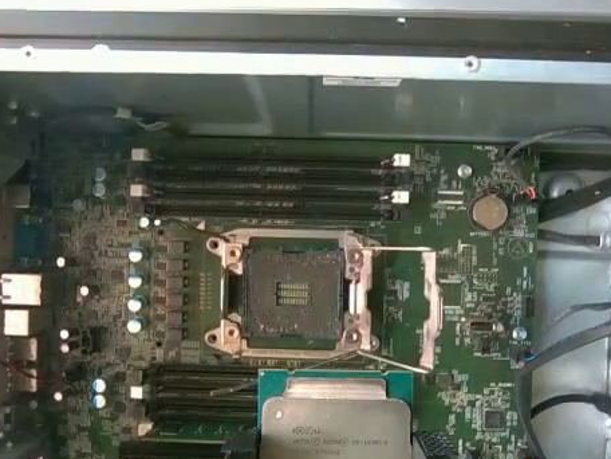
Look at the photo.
Can you measure the motherboard @ (468,368) to the socket @ (291,294)?
Options: 11.4 centimeters | 34.4 centimeters | 23.8 centimeters | 16.5 centimeters
Answer: 11.4 centimeters
Based on this photo, what's the distance between pixel (350,65) and pixel (563,333)?
Options: 24.3 centimeters | 34.5 centimeters | 17.2 centimeters
Answer: 24.3 centimeters
Estimate, in the real 3D scene, the distance from pixel (153,384) to pixel (353,275).
Options: 7.1 centimeters | 13.3 centimeters | 2.1 centimeters | 3.8 centimeters
Answer: 13.3 centimeters
